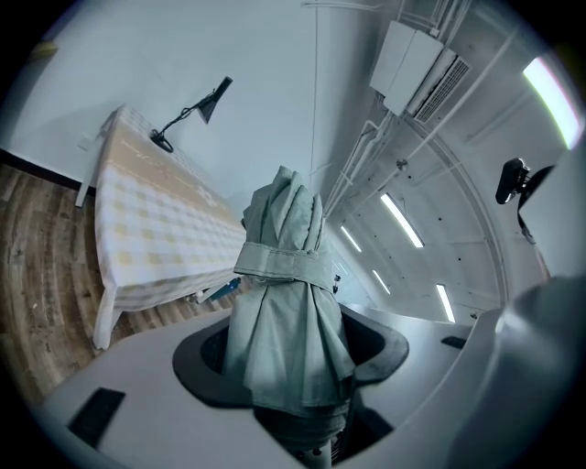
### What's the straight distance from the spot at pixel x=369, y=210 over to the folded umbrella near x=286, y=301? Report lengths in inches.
183.3

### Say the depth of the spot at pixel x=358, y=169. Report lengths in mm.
2225

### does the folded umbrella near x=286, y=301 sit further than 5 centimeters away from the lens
yes

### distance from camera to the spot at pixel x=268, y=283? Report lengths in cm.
8.5

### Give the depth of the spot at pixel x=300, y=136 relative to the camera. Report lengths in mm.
1599

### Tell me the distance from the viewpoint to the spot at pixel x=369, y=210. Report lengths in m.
3.976

